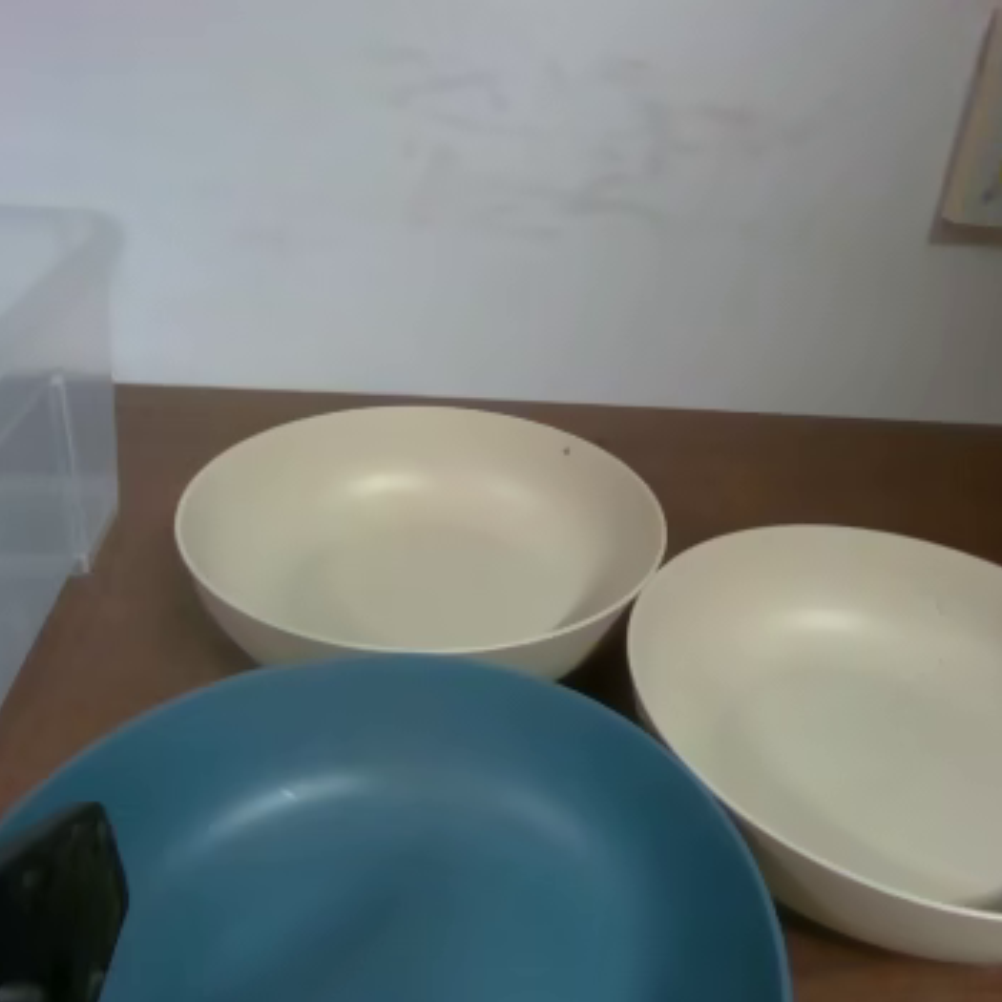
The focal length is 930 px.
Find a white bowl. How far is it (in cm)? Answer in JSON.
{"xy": [419, 531], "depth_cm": 46.2}
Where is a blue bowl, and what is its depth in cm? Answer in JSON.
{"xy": [425, 848], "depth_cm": 28.9}
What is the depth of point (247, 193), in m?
0.546
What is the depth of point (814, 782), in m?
0.342
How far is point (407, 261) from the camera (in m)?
0.575
